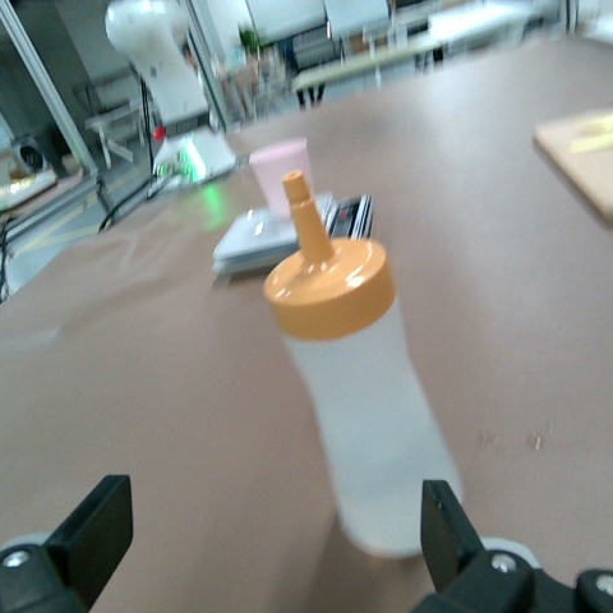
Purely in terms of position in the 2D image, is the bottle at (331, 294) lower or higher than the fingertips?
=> higher
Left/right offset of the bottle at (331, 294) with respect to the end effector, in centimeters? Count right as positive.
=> 1.8
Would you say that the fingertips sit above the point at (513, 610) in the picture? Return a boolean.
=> true
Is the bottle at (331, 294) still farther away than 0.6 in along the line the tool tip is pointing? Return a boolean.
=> true
